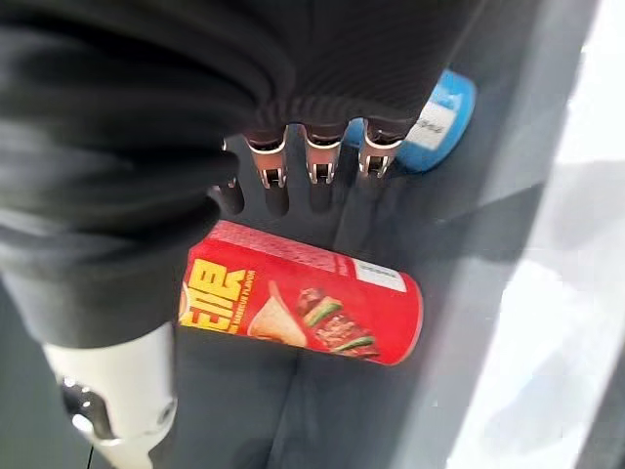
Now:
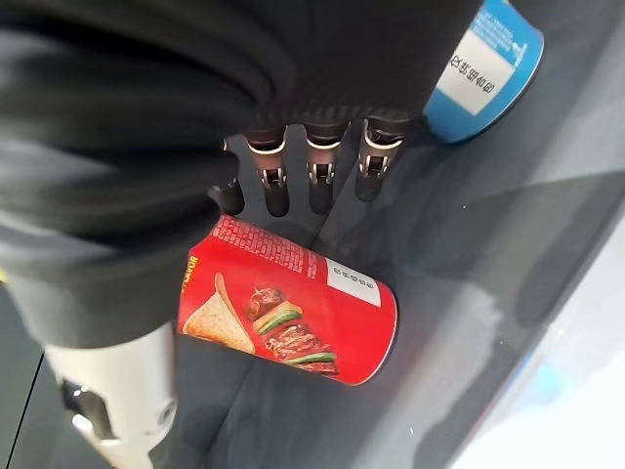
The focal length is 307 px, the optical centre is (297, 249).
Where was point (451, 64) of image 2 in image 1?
hidden
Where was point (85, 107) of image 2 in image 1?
on the gripper
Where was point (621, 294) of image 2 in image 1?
[548, 261]
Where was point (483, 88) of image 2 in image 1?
[435, 130]
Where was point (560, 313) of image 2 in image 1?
[515, 283]
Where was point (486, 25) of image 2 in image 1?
hidden
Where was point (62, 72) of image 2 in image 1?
on the gripper
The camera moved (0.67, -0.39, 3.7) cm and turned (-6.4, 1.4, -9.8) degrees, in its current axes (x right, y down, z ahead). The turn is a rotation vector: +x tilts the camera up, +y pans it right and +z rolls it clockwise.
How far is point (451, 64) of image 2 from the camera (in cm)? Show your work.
In image 1: hidden, so can't triangulate
Depth by eye ≈ 13.3 cm
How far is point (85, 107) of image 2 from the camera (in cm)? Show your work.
In image 1: it moves with the camera, so can't triangulate
Depth by eye ≈ 3.7 cm
